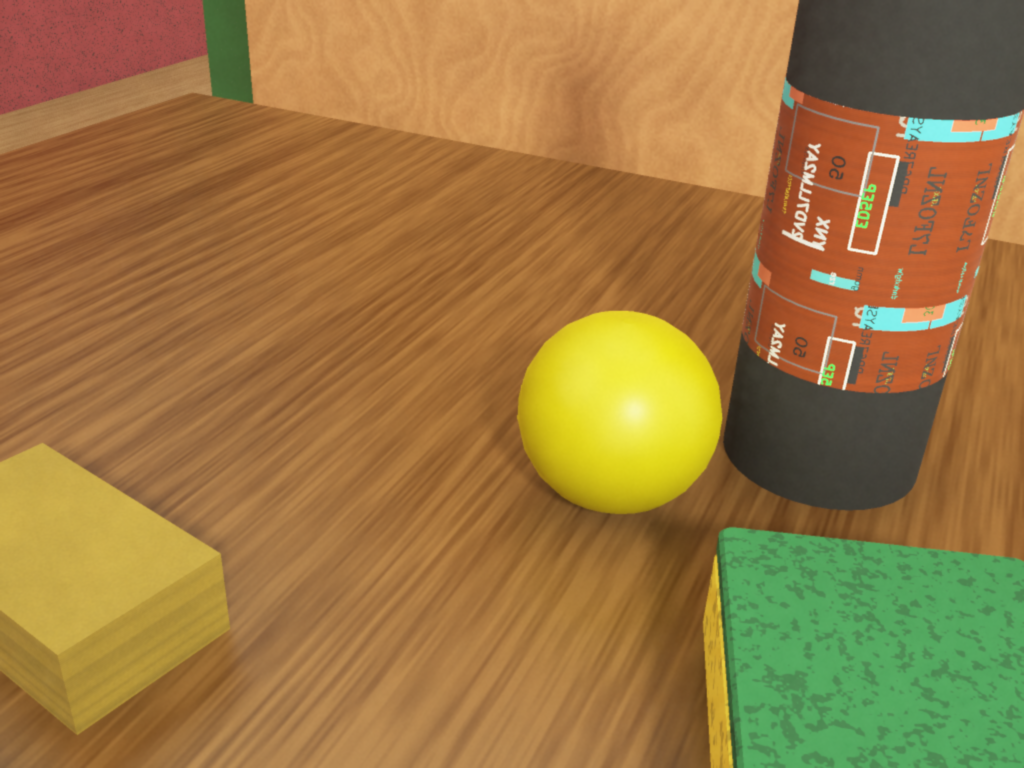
Operator: The block located at (95, 589) — depth? Reply in plain English.
Robot: Maybe 8.9 in.
Operator: Give the depth of the spot at (521, 331) relative to the camera. Reply in plain English.
Robot: Roughly 15.5 in.
Operator: What is the distance between the camera and the ball located at (619, 412)? Reply in plain English.
Robot: 10.3 in or so.
Operator: i need the depth for the spot at (598, 487)
Reply in plain English.
Robot: 10.6 in from the camera.
Operator: What's the straight distance from the block located at (95, 589) over to the spot at (598, 487)? Reply in plain English.
Robot: Around 4.9 in.
Operator: What is the depth value of the spot at (430, 556)? Reply in plain English.
Robot: Around 10.9 in.
